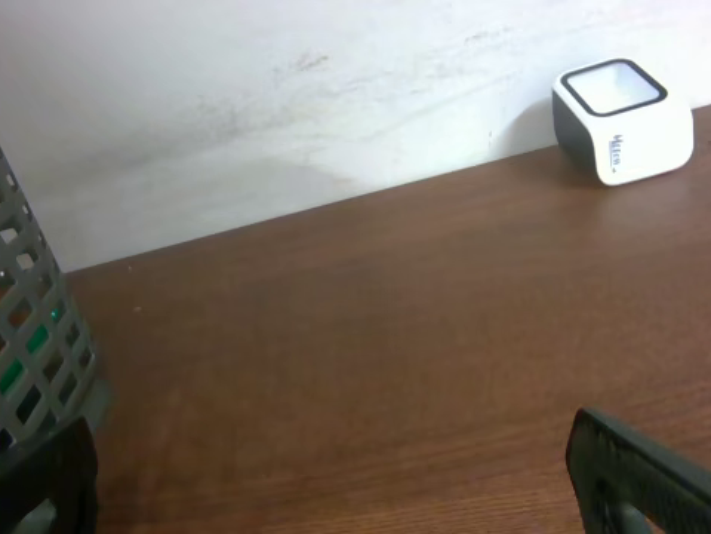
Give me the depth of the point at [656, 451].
79 mm

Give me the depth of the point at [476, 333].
361 mm

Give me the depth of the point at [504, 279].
406 mm

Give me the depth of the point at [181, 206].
642 mm

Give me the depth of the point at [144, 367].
436 mm

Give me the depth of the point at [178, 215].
648 mm

